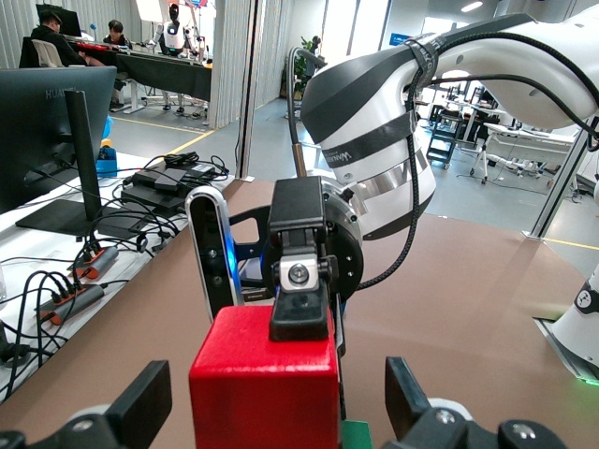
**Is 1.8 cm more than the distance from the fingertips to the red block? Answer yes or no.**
No.

